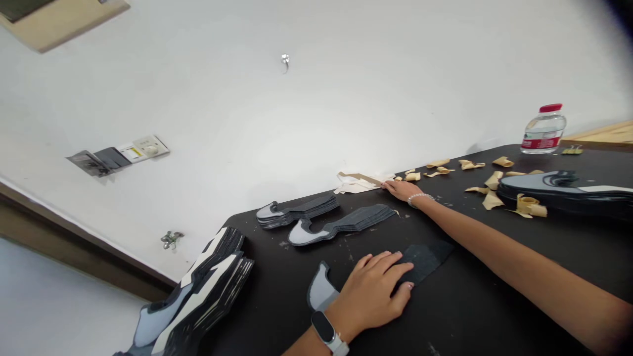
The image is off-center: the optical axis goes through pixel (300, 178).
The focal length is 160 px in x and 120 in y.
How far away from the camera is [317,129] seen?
616mm

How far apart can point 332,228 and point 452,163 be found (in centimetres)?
58.0

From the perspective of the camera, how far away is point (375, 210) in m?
0.44

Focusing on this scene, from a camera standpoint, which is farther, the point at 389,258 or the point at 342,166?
the point at 342,166

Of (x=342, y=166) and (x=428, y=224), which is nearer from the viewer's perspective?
(x=428, y=224)

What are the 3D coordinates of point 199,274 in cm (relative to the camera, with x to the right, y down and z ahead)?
(-23.6, 29.8, 36.9)

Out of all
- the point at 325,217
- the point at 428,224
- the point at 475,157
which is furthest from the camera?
the point at 475,157

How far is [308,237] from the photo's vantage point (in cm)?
41.9

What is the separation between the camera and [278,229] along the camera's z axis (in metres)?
0.55

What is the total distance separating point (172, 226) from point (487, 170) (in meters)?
1.43

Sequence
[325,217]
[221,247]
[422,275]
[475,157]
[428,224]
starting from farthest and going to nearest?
[475,157] → [325,217] → [221,247] → [428,224] → [422,275]

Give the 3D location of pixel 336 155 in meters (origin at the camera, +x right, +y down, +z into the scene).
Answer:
(0.140, -0.120, 0.629)

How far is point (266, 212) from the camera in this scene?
0.58 metres

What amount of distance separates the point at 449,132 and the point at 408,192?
1.352 ft

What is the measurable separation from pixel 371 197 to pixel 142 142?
2.832ft

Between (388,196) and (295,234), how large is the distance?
0.34 m

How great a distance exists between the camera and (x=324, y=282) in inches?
12.13

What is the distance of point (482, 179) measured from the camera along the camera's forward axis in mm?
480

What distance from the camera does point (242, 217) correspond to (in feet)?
2.31

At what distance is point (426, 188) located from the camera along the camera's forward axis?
515 millimetres

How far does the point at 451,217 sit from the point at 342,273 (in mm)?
259

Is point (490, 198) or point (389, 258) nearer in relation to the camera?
point (389, 258)

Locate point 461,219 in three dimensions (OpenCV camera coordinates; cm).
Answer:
(29.2, 10.1, 28.7)
